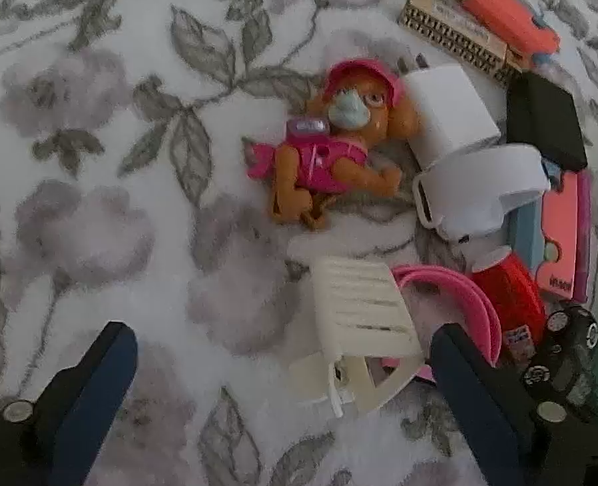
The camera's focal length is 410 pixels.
Query: Give me the range from the camera to the cream slatted toy chair at column 359, row 331.
Options: 209 mm | 118 mm
Result: 118 mm
Query: What's the camera depth reading for pixel column 498, row 189?
Options: 144 mm | 15 mm | 67 mm | 31 mm
Result: 144 mm
Query: I want to know how far pixel column 485, row 453 is from the camera.
Options: 341 mm | 163 mm | 714 mm | 78 mm
Result: 78 mm
Query: Determine the distance from the cream slatted toy chair at column 359, row 331 to pixel column 498, row 189.
Options: 287 mm | 79 mm | 41 mm | 150 mm
Result: 79 mm
Query: Determine the distance from pixel column 511, row 122 to pixel column 326, row 428.
Options: 116 mm | 183 mm | 74 mm
Result: 183 mm
Query: Which is nearer in depth, pixel column 326, row 428 or pixel column 511, row 122?
Options: pixel column 326, row 428 | pixel column 511, row 122
Result: pixel column 326, row 428
Query: What's the depth of pixel column 331, row 146 in this frame?
Options: 32 mm | 55 mm | 92 mm | 156 mm
Result: 156 mm
